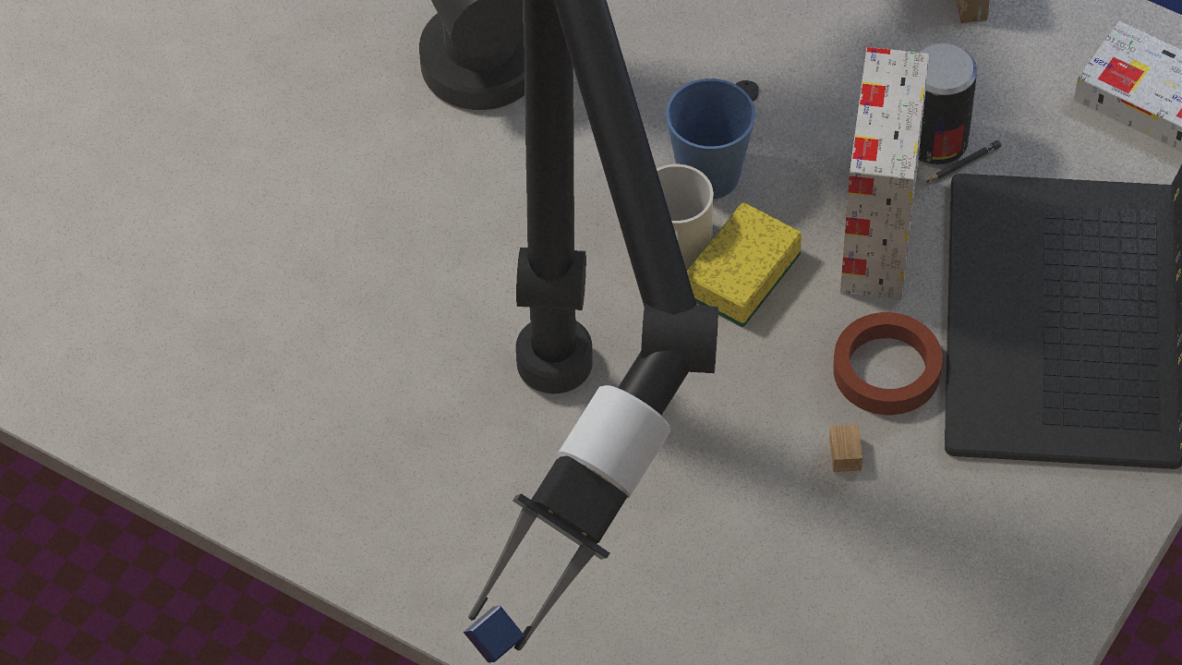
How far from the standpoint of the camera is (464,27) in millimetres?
3495

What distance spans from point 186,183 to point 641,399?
2.711 ft

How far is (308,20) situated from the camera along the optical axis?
144.74 inches

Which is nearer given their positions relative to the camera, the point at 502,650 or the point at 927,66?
the point at 502,650

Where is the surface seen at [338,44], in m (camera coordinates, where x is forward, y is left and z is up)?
(3.657, 0.264, 0.301)

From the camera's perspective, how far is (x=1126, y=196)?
3.52 m

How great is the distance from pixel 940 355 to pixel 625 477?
2.004ft

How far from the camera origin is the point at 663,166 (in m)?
3.46

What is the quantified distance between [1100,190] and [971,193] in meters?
0.13

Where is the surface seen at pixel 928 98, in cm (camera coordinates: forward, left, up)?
(347.0, -33.5, 23.2)

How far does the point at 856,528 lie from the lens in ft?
10.87

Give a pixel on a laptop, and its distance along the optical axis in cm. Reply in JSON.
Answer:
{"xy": [1065, 320], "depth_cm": 343.0}

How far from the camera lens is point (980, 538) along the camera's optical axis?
10.844 feet

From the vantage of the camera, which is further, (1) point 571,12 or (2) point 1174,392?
(2) point 1174,392

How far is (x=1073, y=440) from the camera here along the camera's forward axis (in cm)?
335.2

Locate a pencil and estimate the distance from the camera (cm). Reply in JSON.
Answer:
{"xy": [965, 161], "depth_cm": 355.0}

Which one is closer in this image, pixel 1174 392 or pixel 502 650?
pixel 502 650

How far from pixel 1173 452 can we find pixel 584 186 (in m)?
0.66

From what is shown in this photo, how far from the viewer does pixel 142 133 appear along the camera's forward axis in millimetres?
3594
